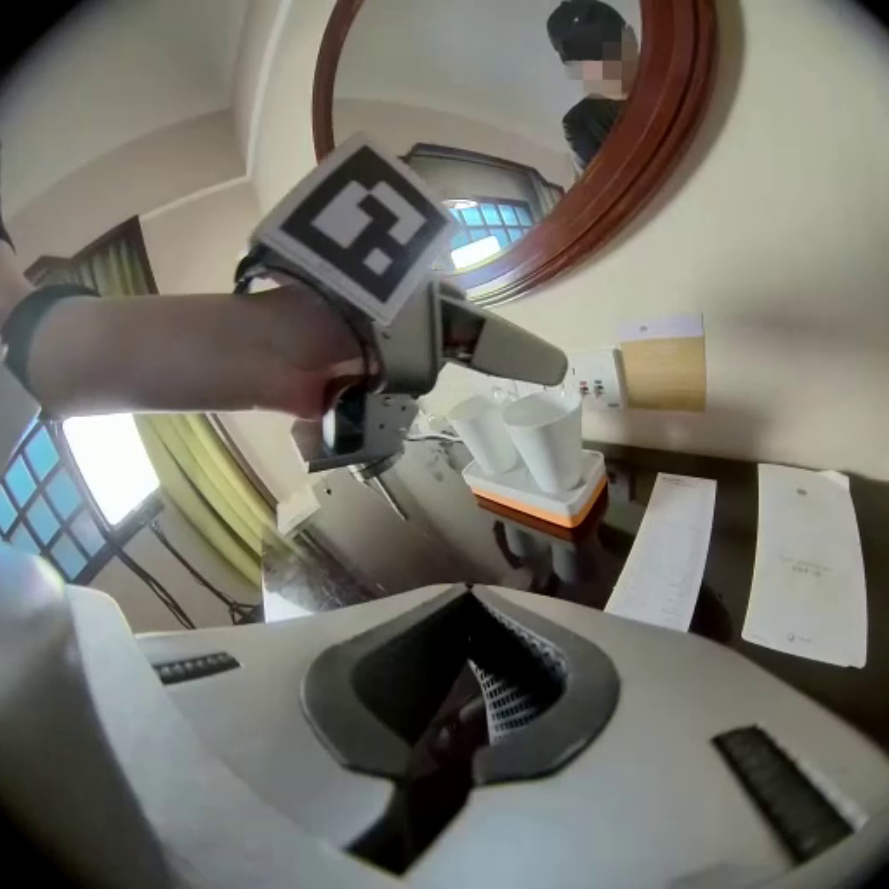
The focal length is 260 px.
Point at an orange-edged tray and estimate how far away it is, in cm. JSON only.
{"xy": [540, 499], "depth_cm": 28.6}
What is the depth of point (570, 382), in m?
0.378
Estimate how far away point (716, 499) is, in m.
0.223
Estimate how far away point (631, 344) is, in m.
0.286
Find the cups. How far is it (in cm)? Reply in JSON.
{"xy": [544, 433], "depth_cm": 23.4}
